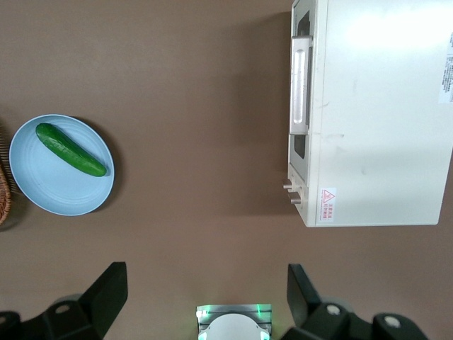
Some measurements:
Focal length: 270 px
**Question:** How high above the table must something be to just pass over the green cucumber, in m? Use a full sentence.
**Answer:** Measured up from the table, the highest point of the green cucumber is at 0.041 meters.

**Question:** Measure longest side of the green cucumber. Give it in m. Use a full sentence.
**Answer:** The longest side of the green cucumber is approximately 0.162 meters.

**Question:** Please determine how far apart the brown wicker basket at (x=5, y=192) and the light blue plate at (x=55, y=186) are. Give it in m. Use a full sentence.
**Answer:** The direct distance between the brown wicker basket at (x=5, y=192) and the light blue plate at (x=55, y=186) works out to 0.102 meters.

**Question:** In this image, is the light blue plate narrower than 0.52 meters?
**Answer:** Yes.

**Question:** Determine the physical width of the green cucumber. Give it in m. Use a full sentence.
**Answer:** The span of the green cucumber from edge to edge is 0.042 meters.

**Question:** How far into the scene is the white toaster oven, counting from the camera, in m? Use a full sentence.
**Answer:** Looking through the camera, the white toaster oven is about 0.378 meters away.

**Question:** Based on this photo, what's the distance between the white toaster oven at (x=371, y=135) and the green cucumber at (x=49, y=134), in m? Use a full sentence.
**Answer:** The Euclidean distance from the white toaster oven at (x=371, y=135) to the green cucumber at (x=49, y=134) measures 0.595 meters.

